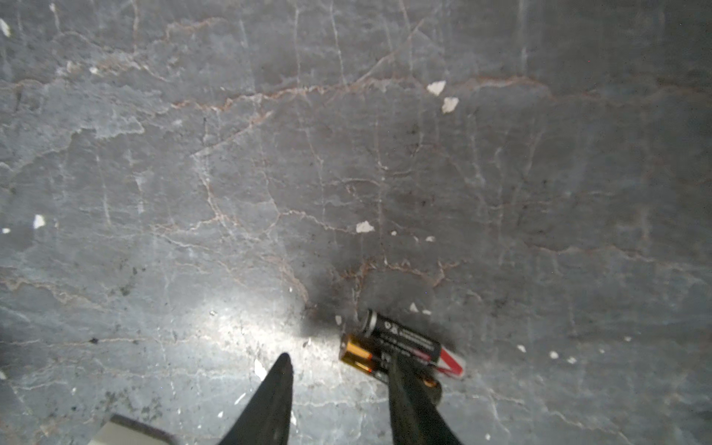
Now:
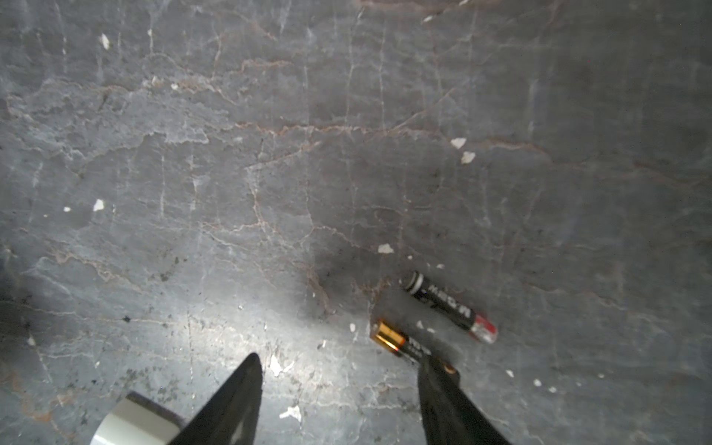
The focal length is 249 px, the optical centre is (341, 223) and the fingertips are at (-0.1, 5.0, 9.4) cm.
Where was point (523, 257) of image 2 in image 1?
[526, 215]
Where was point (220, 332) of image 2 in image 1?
[195, 342]
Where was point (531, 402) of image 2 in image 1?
[548, 377]
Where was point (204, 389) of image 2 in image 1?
[189, 403]
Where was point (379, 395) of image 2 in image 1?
[377, 388]
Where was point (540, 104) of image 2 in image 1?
[533, 23]
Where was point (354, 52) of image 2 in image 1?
out of view
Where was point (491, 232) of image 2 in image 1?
[486, 191]
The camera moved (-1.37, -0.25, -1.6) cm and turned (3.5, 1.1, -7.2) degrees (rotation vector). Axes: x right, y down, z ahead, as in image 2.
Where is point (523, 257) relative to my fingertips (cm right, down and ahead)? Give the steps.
Same point in image 1: (526, 215)
Lens distortion: small
With the camera's turn undone = (526, 215) rotated by (-3.5, -1.1, 7.2) degrees = (518, 253)
Shift in x = 518 - 523 = -5 px, too small to triangulate
Estimated depth ~ 11.2 cm
Right of the camera = (x - centre x) * depth / focal length = (523 - 341) * 11.2 / 249 = 8.2 cm
Down from the camera = (y - centre y) * depth / focal length = (257 - 223) * 11.2 / 249 = 1.5 cm
From the fingertips = (right, down, depth) - fingertips = (8.2, 1.5, 11.2) - (-0.1, 5.0, 9.4) = (8.3, -3.5, 1.8) cm
Would the fingertips close on that exact spot? no
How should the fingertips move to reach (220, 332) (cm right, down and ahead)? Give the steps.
Same point in image 1: (195, 342)
Lens distortion: small
With the camera's turn undone = (195, 342) rotated by (-3.5, -1.1, 7.2) degrees = (169, 342)
Shift in x = 169 - 220 = -51 px
Pixels from centre = 169 - 341 = -172 px
Depth = (focal length * move right - pixels from centre * move ahead) / shift = (249 * (-1.37) - (-172) * (-1.6)) / (-51) = (-341.13 - 275.2) / (-51) = -616.33 / (-51) = 12.1 cm
Right of the camera ~ -5.8 cm
Down from the camera ~ 4.9 cm
From the fingertips = (right, down, depth) - fingertips = (-5.8, 4.9, 12.1) - (-0.1, 5.0, 9.4) = (-5.7, -0.1, 2.7) cm
Would the fingertips close on that exact spot? no
